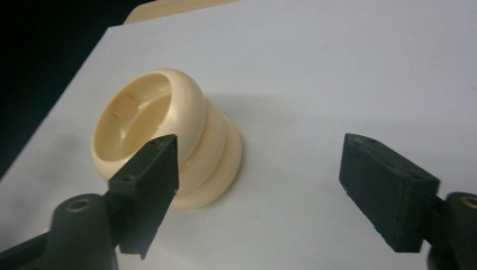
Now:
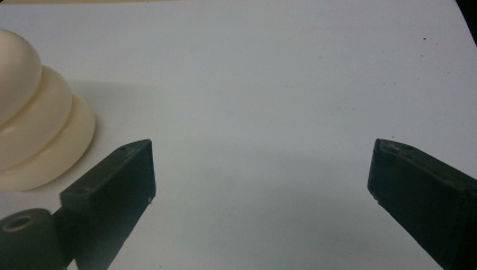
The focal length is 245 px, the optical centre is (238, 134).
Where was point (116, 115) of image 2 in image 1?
[258, 131]
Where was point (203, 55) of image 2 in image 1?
[340, 55]
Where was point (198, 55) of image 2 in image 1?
[335, 55]
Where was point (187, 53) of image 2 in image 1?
[320, 54]
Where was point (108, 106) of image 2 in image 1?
[247, 121]
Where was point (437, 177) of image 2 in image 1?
on the gripper
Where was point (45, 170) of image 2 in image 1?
[212, 193]
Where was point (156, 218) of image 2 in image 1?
[328, 250]
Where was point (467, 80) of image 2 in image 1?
out of view
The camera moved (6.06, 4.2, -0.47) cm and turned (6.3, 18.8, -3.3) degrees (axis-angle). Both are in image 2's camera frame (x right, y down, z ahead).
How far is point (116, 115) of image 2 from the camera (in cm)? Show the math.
In image 1: (258, 131)
Lens distortion: small
Corrected for the turn = (258, 131) rotated by (-6.3, -18.8, 3.3) degrees = (176, 157)
Disparity in x = 176 − 116 = 60 px
Pixels from centre = 176 − 238 = -62 px
Depth = (focal length × move right − pixels from centre × move ahead) ÷ disparity = (245 × 6.06 − (-62) × (-0.47)) ÷ 60 = (1484.7 − 29.14) ÷ 60 = 1455.56 ÷ 60 = 24.3 cm
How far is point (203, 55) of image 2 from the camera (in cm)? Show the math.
In image 1: (340, 55)
Lens distortion: small
Corrected for the turn = (340, 55) rotated by (-6.3, -18.8, 3.3) degrees = (256, 92)
Disparity in x = 256 − 203 = 53 px
Pixels from centre = 256 − 238 = 18 px
Depth = (focal length × move right − pixels from centre × move ahead) ÷ disparity = (245 × 6.06 − 18 × (-0.47)) ÷ 53 = (1484.7 − (-8.46)) ÷ 53 = 1493.16 ÷ 53 = 28.2 cm
